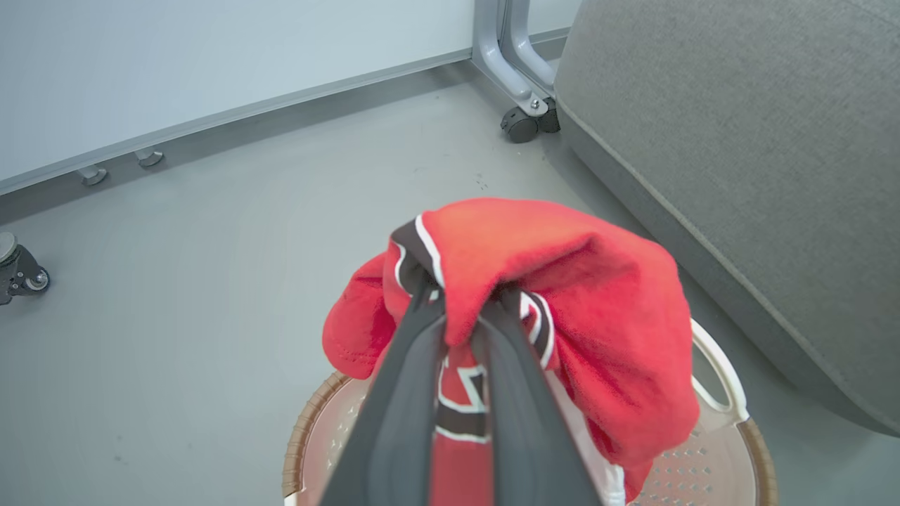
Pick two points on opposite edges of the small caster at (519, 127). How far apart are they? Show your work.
True size ≈ 6.5 cm
Endpoints: (503, 117), (534, 137)
Size in pixels = √((534 − 503)² + (137 − 117)²) = 37 px
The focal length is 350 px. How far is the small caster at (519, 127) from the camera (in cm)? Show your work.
Distance from the camera = focal length × true size / size in pixels = 350 × 6.5 / 37 = 61.5 cm
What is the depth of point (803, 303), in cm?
29.1
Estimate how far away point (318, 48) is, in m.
0.51
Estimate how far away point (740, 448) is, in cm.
23.4
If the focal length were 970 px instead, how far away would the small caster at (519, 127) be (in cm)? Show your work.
Distance from the camera = focal length × true size / size in pixels = 970 × 6.5 / 37 = 170.4 cm
